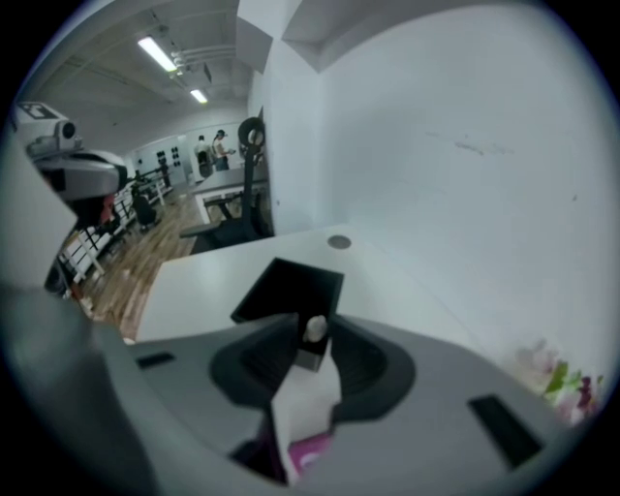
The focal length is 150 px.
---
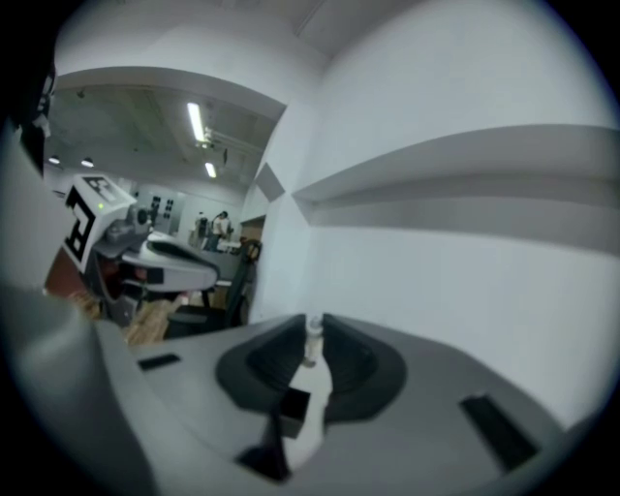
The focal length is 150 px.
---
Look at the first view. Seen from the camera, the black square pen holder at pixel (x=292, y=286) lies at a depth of nineteen centimetres.
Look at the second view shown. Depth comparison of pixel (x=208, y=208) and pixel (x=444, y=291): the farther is pixel (x=208, y=208).
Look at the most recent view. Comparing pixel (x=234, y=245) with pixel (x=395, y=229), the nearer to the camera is pixel (x=395, y=229).
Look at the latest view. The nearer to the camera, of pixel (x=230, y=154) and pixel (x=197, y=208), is pixel (x=230, y=154).
